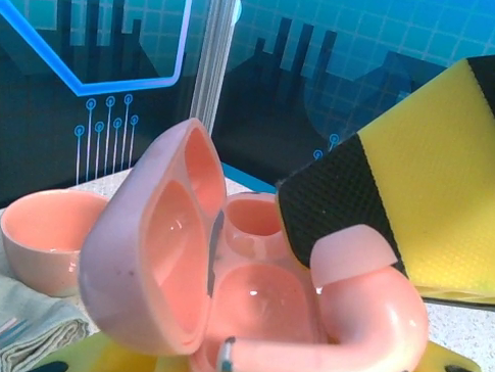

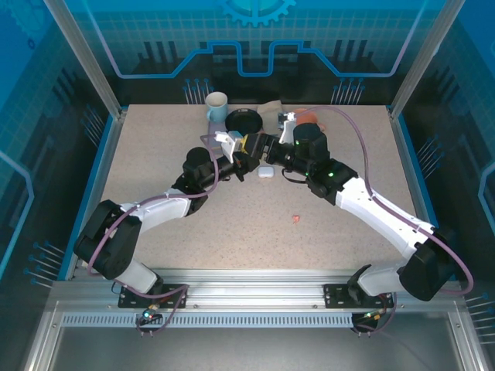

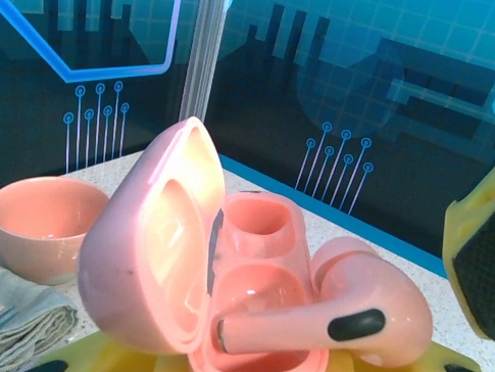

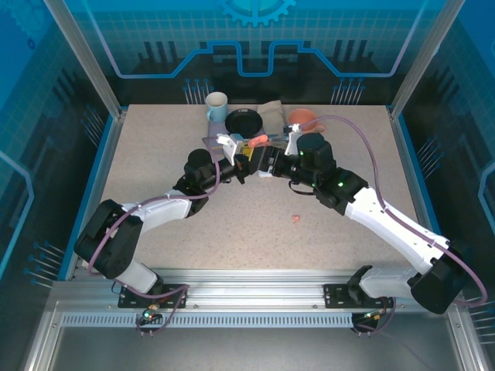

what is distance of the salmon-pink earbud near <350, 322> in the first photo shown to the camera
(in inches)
The range from the camera to the salmon-pink earbud near <350, 322> in the first photo shown is 2 inches.

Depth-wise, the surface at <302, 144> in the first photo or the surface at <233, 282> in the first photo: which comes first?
Looking at the surface at <302, 144> in the first photo and the surface at <233, 282> in the first photo, the camera sits closer to the surface at <233, 282> in the first photo.

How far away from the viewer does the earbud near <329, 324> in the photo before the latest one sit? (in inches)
The earbud near <329, 324> in the photo before the latest one has a depth from the camera of 2 inches.

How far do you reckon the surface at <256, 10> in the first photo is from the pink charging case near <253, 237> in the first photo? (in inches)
Going straight from the surface at <256, 10> in the first photo to the pink charging case near <253, 237> in the first photo covers 28 inches.

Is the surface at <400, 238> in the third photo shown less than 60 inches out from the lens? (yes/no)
Yes.

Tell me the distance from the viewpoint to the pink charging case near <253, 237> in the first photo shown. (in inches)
The z-distance from the camera to the pink charging case near <253, 237> in the first photo shown is 3 inches.

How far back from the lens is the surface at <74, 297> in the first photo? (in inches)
The distance from the camera to the surface at <74, 297> in the first photo is 16 inches.

